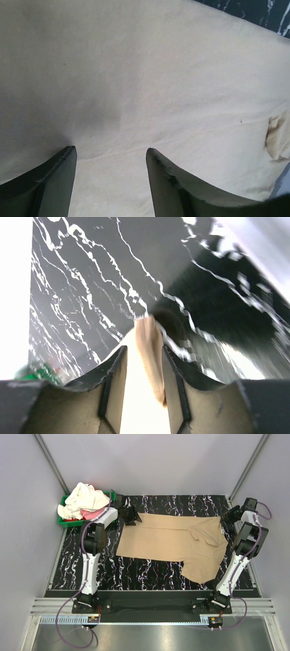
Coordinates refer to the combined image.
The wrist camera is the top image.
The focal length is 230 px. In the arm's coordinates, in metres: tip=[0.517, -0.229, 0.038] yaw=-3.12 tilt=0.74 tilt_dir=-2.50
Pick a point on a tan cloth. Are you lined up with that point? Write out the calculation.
Tan cloth: pixel (113, 66)
Spot straight below the gripper: (93, 137)
Offset right in the image ~ 0.015 m
Offset up in the image ~ 0.049 m
Image right, in the arm's axes = (cos(yaw), sin(yaw)) = (cos(-3.12), sin(-3.12)) = (-1.000, -0.022)
Image up, in the arm's axes = (-sin(yaw), cos(yaw)) = (0.022, -1.000)
Move = offset right * image right + offset up * image up = 0.015 * (-1.000, -0.022) + 0.049 * (0.022, -1.000) = (-0.014, -0.049) m
Goal = tip + move = (0.517, -0.229) + (-0.014, -0.049) = (0.503, -0.278) m
Distance to move = sqrt((-0.014)**2 + (-0.049)**2) = 0.051 m
Lined up (within 0.02 m)? 0.051 >= 0.02, so no
